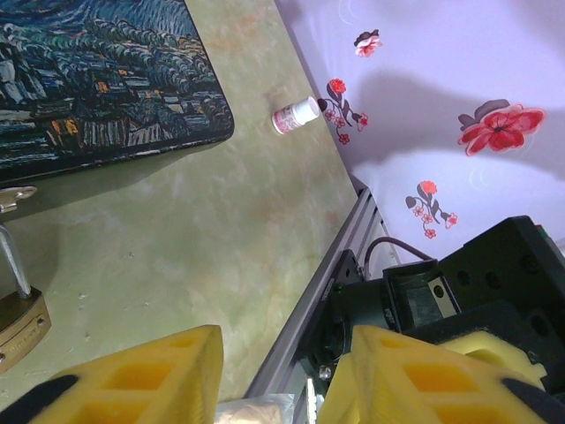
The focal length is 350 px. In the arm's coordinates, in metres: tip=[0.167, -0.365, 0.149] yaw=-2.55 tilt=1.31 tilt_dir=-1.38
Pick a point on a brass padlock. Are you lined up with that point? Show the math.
Brass padlock: at (24, 315)
Where the gripper would land if it went straight down: (47, 363)
Offset right in the picture ≈ -0.025 m
Offset up in the picture ≈ 0.011 m
Picture right, in the arm's axes = (cos(yaw), sin(yaw)) = (cos(-2.55), sin(-2.55)) = (-0.830, -0.558)
Picture up, in the arm's axes = (-sin(yaw), cos(yaw)) = (0.558, -0.830)
Move = offset right * picture right + offset up * picture up = -0.025 * (-0.830, -0.558) + 0.011 * (0.558, -0.830) = (0.027, 0.005) m
Target = tip + move = (0.167, -0.365) + (0.027, 0.005) = (0.194, -0.360) m
Distance to move = sqrt(0.027^2 + 0.005^2) = 0.027 m
Lined up (within 0.02 m)? 0.027 >= 0.02, so no
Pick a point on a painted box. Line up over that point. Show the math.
Painted box: at (109, 81)
Where the gripper would land if it went straight down: (47, 363)
Offset right in the picture ≈ -0.051 m (measured in the arm's xy plane; from this camera angle, the point appears right of the landing spot)
Offset up in the picture ≈ 0.082 m
Picture right, in the arm's axes = (cos(yaw), sin(yaw)) = (cos(-2.55), sin(-2.55)) = (-0.830, -0.558)
Picture up, in the arm's axes = (-sin(yaw), cos(yaw)) = (0.558, -0.830)
Move = offset right * picture right + offset up * picture up = -0.051 * (-0.830, -0.558) + 0.082 * (0.558, -0.830) = (0.088, -0.040) m
Target = tip + move = (0.167, -0.365) + (0.088, -0.040) = (0.255, -0.405) m
Distance to move = sqrt(0.088^2 + (-0.040)^2) = 0.097 m
Already lined up (within 0.02 m)? 0.097 >= 0.02, so no
